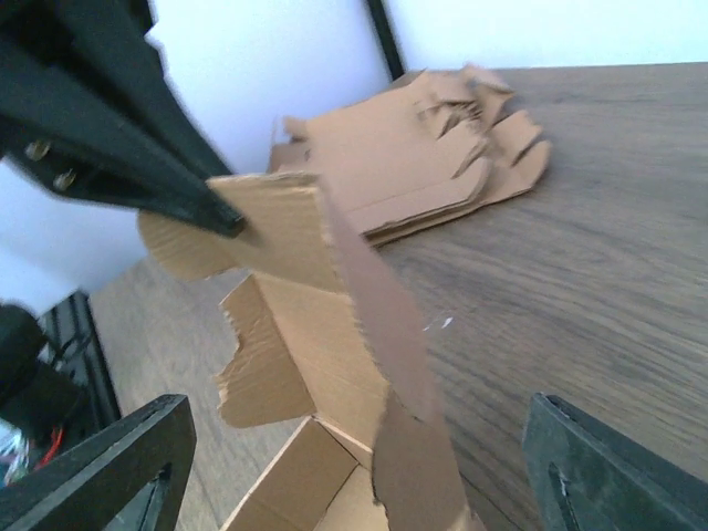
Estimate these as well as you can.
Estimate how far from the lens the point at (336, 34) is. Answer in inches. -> 32.0in
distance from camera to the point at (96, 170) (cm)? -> 15.3cm
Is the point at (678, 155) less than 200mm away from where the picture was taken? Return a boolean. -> False
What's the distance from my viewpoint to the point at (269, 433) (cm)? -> 33.4cm
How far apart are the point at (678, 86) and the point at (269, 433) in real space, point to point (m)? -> 0.544m
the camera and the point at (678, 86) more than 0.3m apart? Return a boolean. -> True
